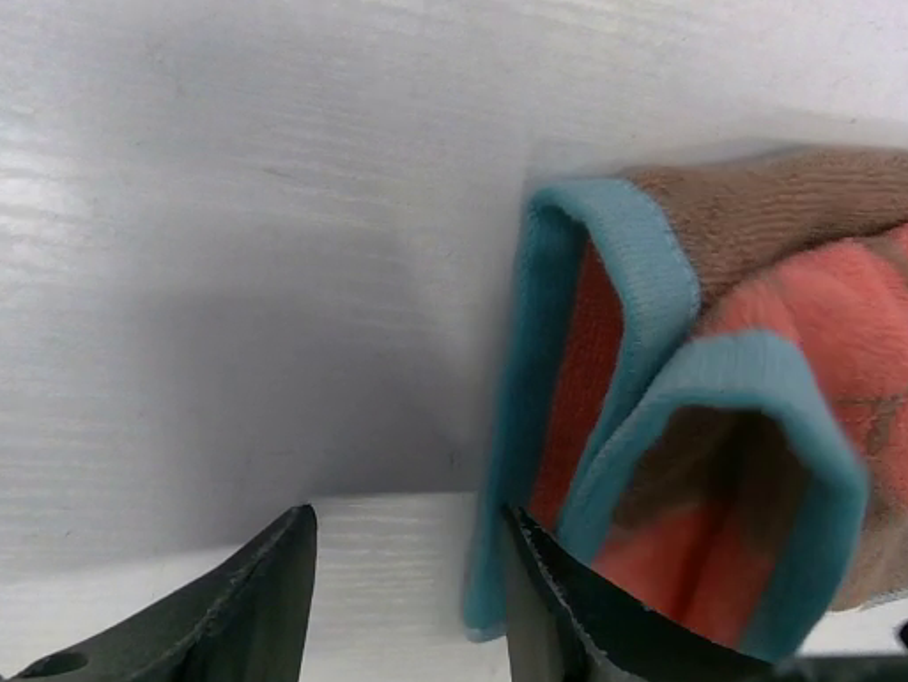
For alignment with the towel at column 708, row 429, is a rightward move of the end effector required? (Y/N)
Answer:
Y
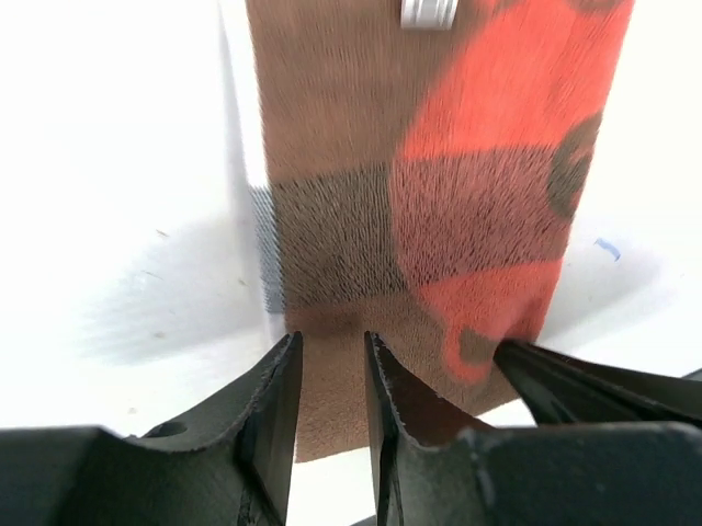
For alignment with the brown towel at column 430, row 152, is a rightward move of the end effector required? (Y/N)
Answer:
Y
